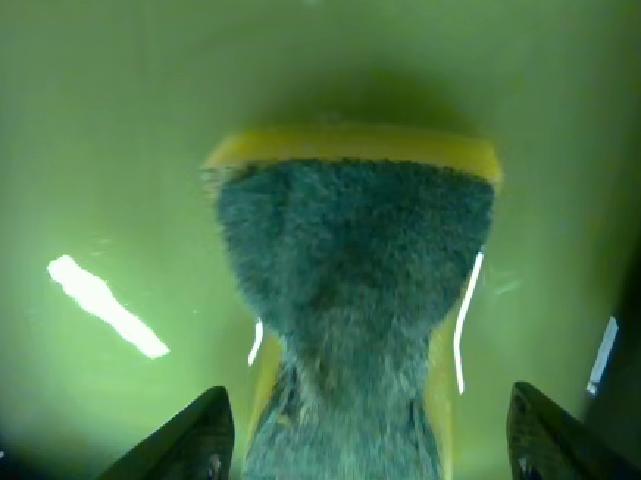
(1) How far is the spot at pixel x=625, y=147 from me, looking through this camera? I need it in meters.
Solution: ~0.09 m.
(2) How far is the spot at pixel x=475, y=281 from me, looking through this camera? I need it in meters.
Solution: ~0.11 m.
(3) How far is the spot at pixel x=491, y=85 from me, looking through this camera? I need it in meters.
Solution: ~0.09 m.
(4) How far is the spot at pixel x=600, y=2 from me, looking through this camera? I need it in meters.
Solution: ~0.08 m.
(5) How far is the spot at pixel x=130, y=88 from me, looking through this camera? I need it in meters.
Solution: ~0.11 m.
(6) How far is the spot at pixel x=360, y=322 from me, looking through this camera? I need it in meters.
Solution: ~0.09 m.
